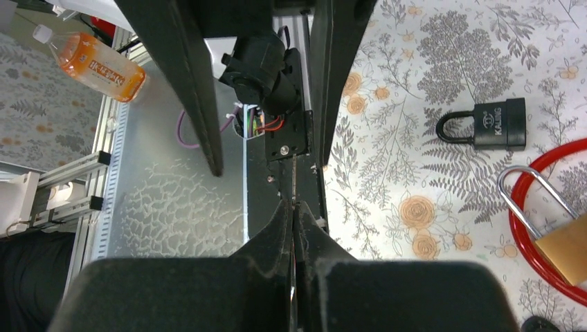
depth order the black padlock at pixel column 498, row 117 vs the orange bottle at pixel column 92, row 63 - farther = The orange bottle.
